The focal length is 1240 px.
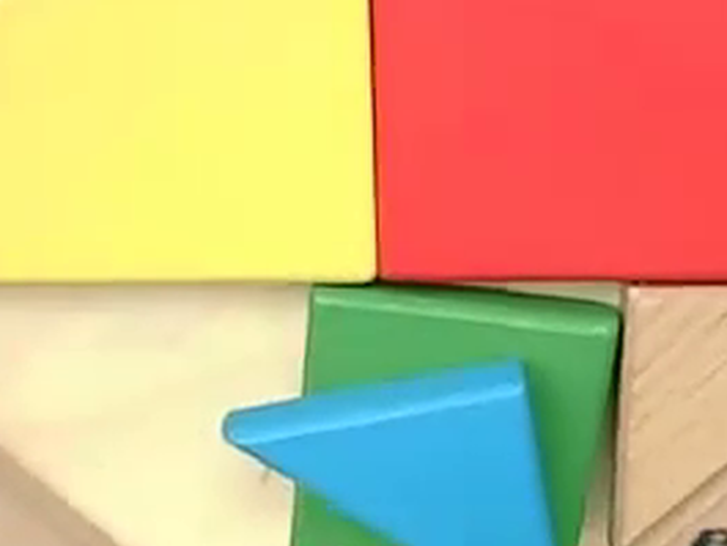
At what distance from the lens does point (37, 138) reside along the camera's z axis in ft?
0.456

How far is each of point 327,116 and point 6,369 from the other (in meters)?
0.053

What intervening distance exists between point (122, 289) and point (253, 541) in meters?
0.037

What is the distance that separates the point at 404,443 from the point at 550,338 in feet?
0.068

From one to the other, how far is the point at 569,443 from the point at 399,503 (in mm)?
22

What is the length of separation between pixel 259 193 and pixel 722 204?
0.050 metres

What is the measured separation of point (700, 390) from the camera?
0.465 ft

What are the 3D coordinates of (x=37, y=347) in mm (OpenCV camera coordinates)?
(-40, 9, 154)

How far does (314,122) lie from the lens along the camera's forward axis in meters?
0.135

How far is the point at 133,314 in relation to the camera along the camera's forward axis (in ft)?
0.499

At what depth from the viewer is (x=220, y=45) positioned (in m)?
0.134

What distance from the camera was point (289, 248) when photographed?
140 millimetres

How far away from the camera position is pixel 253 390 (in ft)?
0.504

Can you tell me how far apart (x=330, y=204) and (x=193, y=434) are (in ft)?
0.123

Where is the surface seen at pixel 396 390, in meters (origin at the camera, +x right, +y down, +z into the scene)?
(0.004, 0.013, 0.138)

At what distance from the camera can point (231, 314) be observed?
0.151 meters

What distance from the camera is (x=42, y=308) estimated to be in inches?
6.01

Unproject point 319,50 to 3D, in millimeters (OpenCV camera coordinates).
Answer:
(-4, -23, 133)
